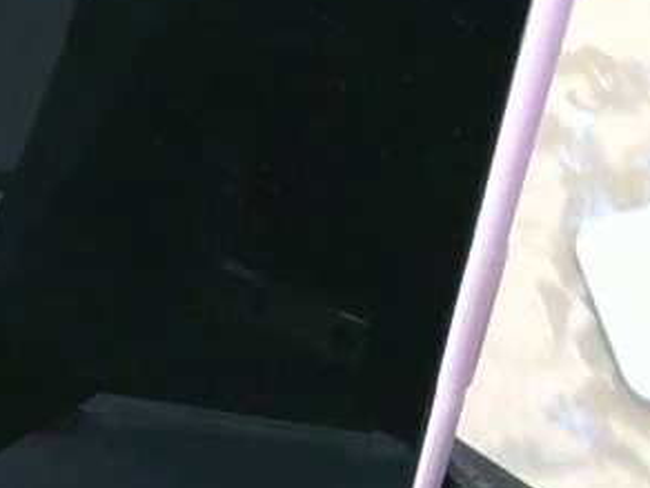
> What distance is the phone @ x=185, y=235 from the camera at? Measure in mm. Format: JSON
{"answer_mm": 106}
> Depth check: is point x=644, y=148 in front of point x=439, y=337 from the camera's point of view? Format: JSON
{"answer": false}
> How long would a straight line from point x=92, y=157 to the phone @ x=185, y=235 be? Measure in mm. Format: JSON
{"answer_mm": 13}
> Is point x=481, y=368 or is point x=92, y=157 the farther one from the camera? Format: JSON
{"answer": "point x=481, y=368"}
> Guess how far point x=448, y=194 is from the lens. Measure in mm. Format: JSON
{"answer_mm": 95}
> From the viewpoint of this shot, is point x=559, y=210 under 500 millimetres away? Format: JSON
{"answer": true}
